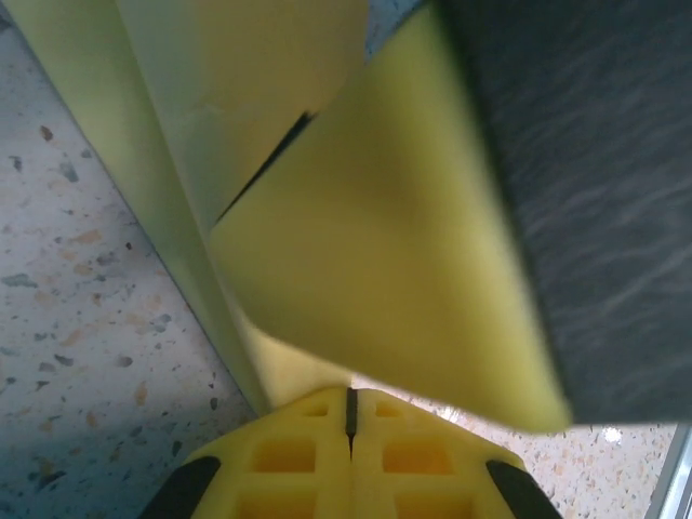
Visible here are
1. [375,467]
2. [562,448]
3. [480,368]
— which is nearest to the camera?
[480,368]

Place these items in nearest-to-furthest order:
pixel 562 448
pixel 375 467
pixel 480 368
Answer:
pixel 480 368 < pixel 375 467 < pixel 562 448

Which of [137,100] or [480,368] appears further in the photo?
[137,100]

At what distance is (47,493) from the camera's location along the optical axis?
69 mm

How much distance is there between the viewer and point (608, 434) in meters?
0.150

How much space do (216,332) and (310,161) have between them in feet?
0.186

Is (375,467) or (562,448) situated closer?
(375,467)

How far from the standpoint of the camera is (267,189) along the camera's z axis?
3.9 cm

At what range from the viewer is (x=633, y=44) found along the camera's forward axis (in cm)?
2.5

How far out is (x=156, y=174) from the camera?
0.248ft

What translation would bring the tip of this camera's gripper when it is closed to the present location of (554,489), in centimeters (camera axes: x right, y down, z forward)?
(6.5, 4.0, 4.0)

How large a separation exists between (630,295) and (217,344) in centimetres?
7.0

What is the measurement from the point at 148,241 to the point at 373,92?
0.063 m

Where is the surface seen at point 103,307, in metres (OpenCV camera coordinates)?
(-0.043, 0.009, 0.073)

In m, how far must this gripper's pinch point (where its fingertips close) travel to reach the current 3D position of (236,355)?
0.029

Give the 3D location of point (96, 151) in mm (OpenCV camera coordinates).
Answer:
(-44, -19, 73)

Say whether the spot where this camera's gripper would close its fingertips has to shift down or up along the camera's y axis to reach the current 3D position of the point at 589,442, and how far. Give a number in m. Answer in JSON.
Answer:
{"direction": "down", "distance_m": 0.029}

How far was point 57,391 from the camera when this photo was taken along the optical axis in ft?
0.228

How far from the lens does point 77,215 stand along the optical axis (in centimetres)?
7.2

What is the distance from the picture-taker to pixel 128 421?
75 mm

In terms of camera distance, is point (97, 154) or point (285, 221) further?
point (97, 154)

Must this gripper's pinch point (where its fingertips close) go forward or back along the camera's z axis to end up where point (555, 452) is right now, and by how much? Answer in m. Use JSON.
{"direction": "forward", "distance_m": 0.041}

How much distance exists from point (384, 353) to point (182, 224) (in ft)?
0.170

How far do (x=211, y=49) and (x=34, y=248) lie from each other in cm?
4.4

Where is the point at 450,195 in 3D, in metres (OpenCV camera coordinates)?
(0.007, -0.004, 0.029)

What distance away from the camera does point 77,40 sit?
0.071 m
